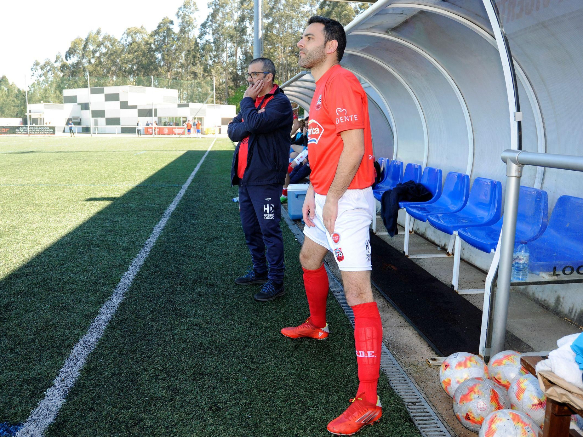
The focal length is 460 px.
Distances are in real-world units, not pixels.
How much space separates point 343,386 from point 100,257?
3.44 m

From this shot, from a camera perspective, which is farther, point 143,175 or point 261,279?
point 143,175

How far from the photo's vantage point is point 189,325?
3461 millimetres

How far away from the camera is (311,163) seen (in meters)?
2.63

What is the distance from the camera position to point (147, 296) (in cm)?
400

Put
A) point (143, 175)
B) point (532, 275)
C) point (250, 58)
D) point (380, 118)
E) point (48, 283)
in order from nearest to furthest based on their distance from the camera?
point (532, 275)
point (48, 283)
point (380, 118)
point (143, 175)
point (250, 58)

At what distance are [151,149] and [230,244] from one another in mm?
18982

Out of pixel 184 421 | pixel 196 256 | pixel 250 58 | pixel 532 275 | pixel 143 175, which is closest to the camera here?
pixel 184 421

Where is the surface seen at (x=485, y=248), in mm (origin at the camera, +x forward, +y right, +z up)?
(3787, 1598, -248)

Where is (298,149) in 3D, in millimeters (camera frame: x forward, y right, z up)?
(10268, 147, 1549)

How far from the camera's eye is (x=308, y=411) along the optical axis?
2.45m

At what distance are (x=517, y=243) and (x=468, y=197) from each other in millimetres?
2368

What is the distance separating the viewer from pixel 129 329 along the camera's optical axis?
3363 mm

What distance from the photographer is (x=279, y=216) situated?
3.96m

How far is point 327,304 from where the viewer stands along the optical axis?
3.95 metres

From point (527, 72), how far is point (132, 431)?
419cm

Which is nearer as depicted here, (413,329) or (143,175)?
(413,329)

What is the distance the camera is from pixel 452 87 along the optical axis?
5.72 m

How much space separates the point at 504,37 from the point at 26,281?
4.42 meters

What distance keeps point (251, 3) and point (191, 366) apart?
68579mm

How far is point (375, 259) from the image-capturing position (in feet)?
17.2

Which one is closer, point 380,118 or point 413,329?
point 413,329

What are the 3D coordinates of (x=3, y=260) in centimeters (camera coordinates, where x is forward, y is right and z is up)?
(490, -311, -45)
